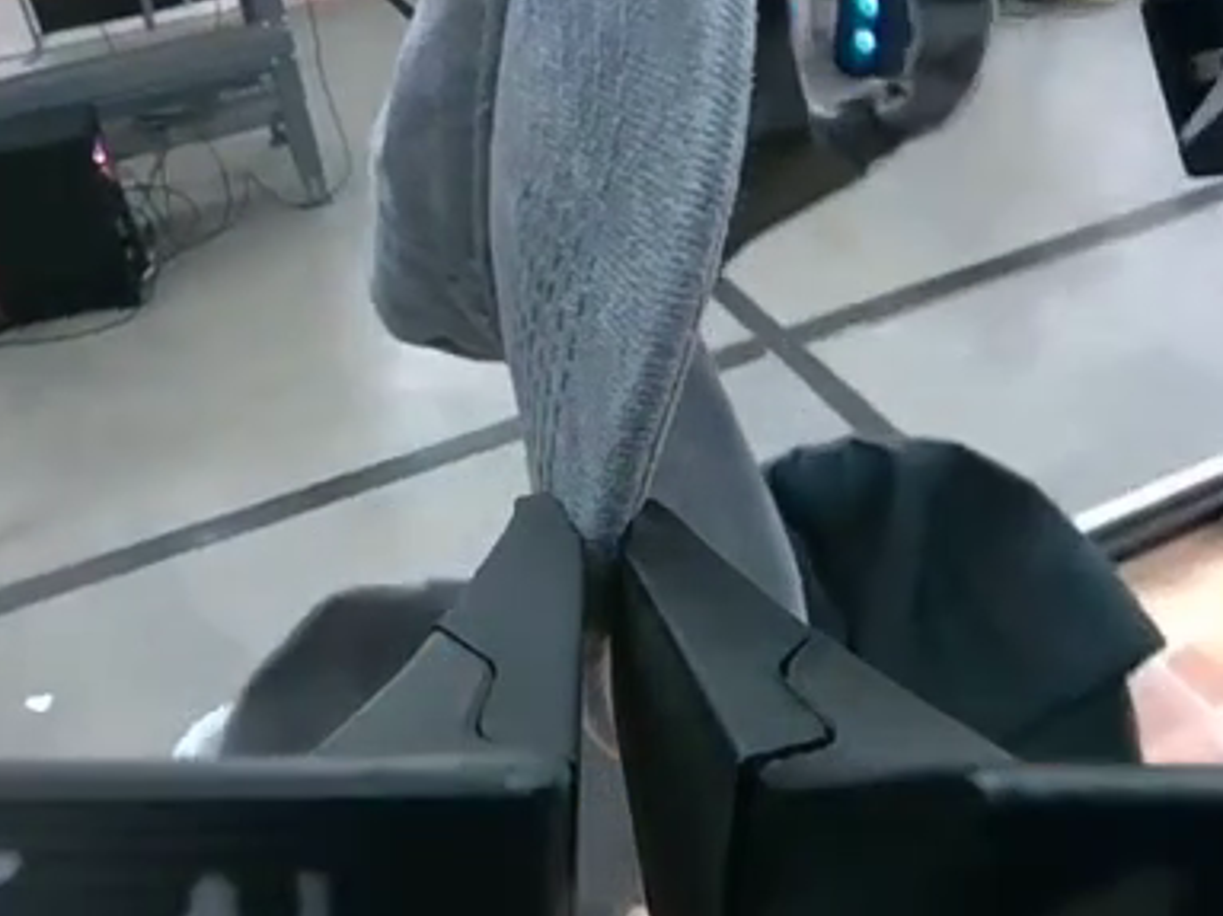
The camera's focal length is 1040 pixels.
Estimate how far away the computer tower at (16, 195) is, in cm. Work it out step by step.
Physical size ≈ 52.6 cm
Opposite edges: (1, 121), (43, 321)
Size in the image = sqrt((43 - 1)^2 + (321 - 121)^2) = 204 px
Depth = focal length * physical size / size in the image = 1040 * 52.6 / 204 = 268.2 cm
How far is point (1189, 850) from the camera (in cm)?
3.6
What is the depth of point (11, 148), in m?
2.511
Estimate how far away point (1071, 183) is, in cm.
275.2
